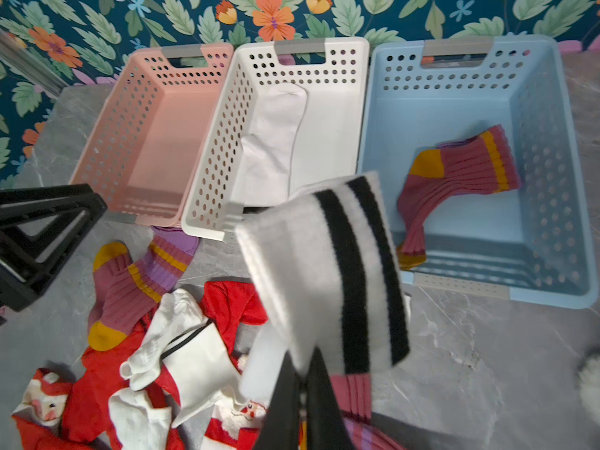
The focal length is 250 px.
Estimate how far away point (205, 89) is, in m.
0.48
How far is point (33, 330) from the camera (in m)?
0.42
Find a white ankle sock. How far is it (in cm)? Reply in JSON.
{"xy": [263, 172], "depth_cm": 40.8}
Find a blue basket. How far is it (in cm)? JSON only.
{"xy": [508, 242], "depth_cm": 31.1}
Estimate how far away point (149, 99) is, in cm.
48.1
